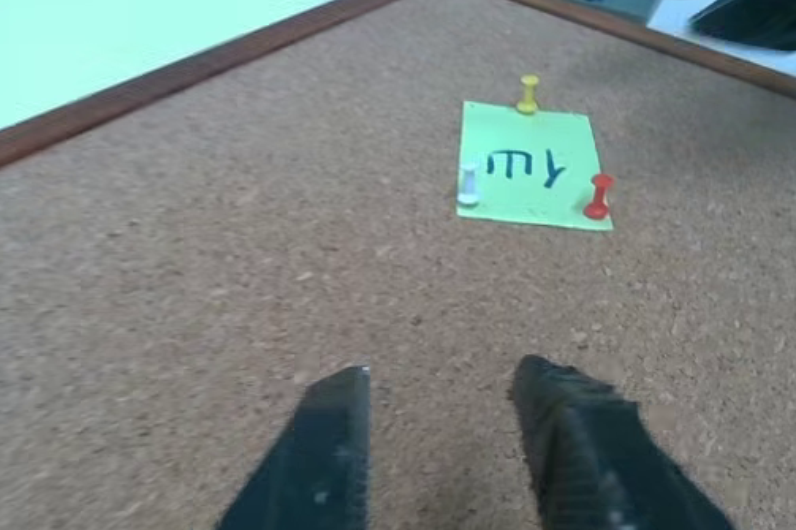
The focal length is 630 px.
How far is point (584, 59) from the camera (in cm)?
28.5
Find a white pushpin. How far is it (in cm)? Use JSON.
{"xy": [467, 198], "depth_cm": 20.1}
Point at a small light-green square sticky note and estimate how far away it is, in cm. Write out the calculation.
Pixel: (538, 162)
Opposite edges: (460, 159), (597, 172)
Size in the image = √((597 − 460)² + (172 − 159)²) = 138 px
True size ≈ 4.9 cm
Distance = focal length × true size / size in the image = 630 × 4.9 / 138 = 22.4 cm
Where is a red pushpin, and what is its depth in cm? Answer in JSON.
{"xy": [597, 211], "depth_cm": 19.9}
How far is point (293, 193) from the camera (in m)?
0.201
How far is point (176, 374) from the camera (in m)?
0.151
